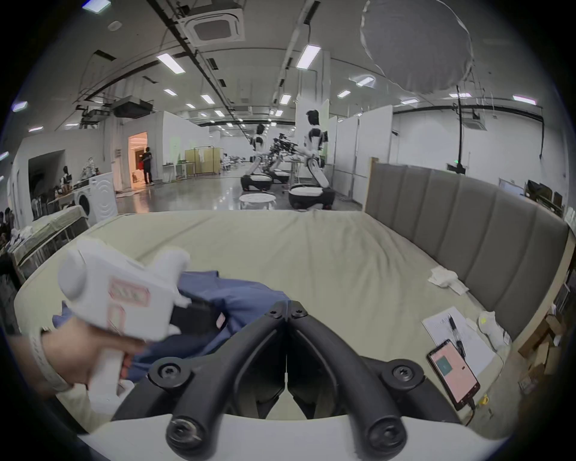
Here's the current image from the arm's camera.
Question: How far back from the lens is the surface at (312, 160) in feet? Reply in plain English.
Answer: Its depth is about 8 feet.

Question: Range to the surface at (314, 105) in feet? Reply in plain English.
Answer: It's roughly 16 feet from the lens.

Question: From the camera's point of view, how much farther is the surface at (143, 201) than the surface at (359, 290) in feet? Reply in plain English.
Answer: 9 feet more distance.

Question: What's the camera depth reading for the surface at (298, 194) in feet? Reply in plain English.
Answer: 8 feet.

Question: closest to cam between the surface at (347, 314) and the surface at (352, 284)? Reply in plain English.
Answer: The surface at (347, 314) is closer.

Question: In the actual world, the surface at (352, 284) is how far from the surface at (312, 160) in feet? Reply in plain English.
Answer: About 8 feet, straight-line.

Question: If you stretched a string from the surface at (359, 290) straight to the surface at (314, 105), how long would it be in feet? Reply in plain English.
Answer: Around 21 feet, point to point.

